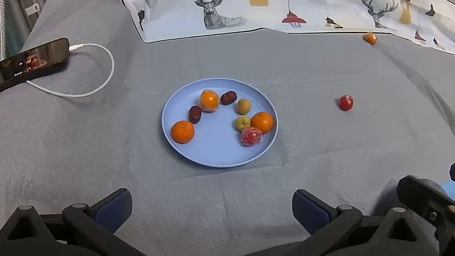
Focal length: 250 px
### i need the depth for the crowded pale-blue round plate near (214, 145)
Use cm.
~40.6 cm

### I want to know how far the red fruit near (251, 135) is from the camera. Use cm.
~39.4 cm

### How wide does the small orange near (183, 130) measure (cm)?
~3.7 cm

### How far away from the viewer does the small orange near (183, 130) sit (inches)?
~15.4 in

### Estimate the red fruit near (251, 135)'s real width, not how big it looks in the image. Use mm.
~33 mm

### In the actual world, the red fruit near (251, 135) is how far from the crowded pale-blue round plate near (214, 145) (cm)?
~6.3 cm

